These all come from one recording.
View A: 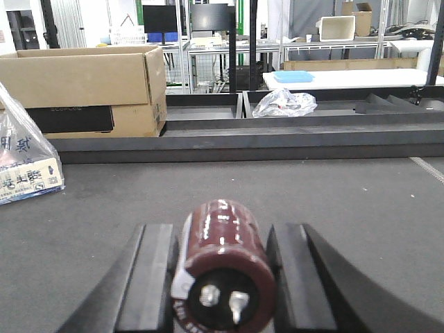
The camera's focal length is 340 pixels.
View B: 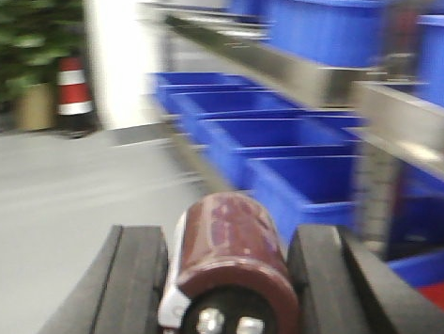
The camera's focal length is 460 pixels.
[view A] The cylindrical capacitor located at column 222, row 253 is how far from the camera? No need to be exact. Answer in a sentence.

The camera is 0.09 m from the cylindrical capacitor located at column 222, row 253.

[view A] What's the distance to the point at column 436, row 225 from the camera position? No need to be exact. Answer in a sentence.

It's about 0.64 m away.

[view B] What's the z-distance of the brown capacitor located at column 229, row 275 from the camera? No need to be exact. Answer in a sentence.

I'd estimate 0.09 m.

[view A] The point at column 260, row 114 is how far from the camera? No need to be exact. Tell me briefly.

Estimated at 1.50 m.

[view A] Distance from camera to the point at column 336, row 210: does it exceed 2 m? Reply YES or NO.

NO

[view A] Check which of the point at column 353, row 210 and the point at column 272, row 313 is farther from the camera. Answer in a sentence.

It would be the point at column 353, row 210.

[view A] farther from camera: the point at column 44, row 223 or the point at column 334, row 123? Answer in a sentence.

The point at column 334, row 123 is deeper.

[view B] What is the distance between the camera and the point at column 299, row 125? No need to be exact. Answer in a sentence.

I'd estimate 2.06 m.

